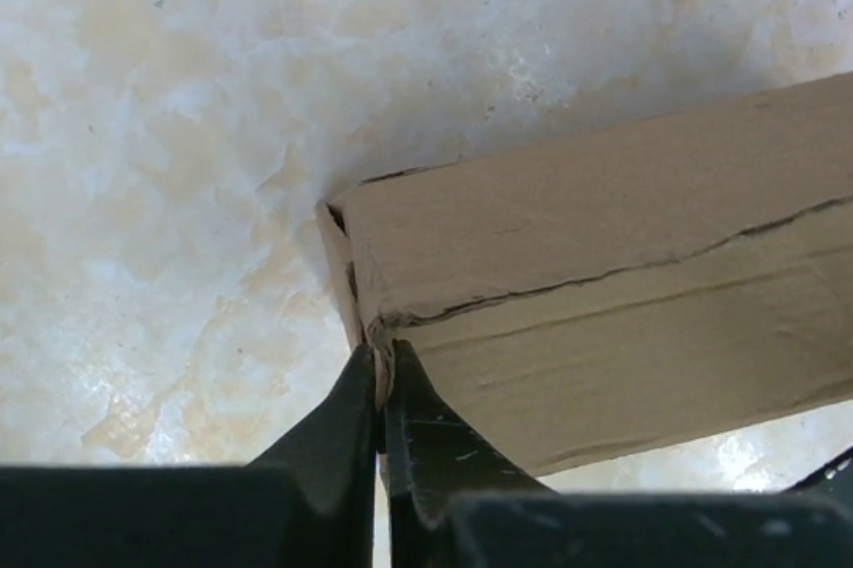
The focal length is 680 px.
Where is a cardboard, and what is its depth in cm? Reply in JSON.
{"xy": [655, 280], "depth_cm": 15.8}
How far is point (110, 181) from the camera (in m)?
0.313
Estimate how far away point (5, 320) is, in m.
0.317
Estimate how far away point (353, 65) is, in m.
0.318
